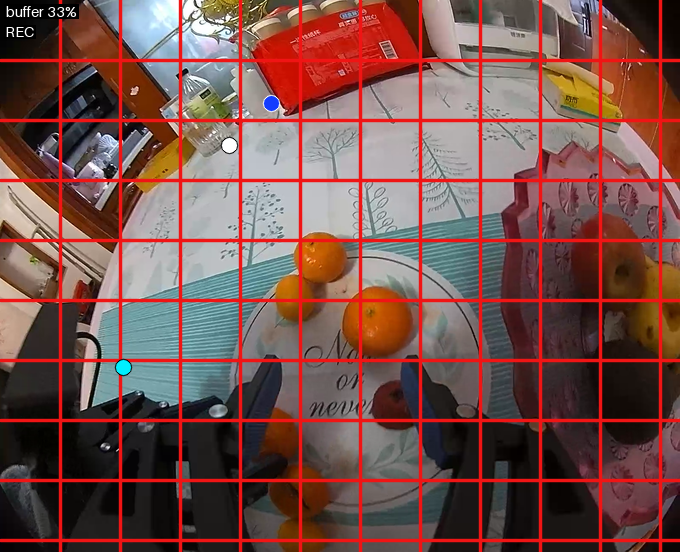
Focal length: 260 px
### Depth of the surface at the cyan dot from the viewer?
Approximately 26.8cm.

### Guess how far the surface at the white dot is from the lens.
Approximately 41.7cm.

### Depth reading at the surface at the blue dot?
Approximately 43.6cm.

